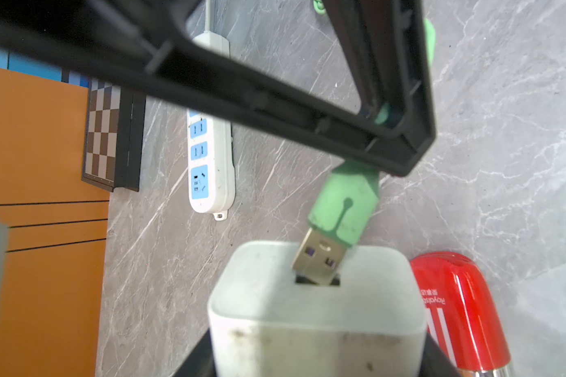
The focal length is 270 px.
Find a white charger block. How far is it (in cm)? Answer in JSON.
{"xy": [318, 351], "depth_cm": 6.4}
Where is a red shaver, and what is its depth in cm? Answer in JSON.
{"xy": [465, 327], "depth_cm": 14.6}
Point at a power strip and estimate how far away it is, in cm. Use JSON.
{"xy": [209, 131], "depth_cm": 29.7}
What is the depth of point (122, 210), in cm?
48.8
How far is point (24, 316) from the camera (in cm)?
46.8
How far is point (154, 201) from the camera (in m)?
0.421
